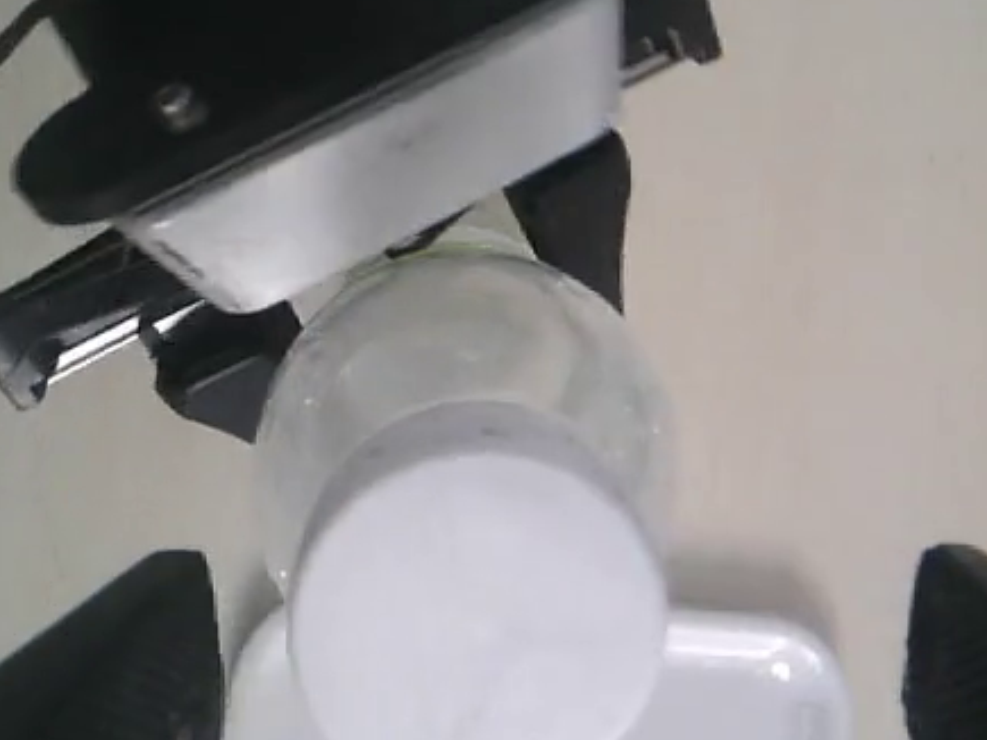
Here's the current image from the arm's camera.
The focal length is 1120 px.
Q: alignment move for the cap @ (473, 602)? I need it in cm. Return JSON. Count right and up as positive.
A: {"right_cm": -1.0, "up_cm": 0.9}
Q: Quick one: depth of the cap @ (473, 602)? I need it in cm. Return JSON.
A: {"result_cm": 10.9}
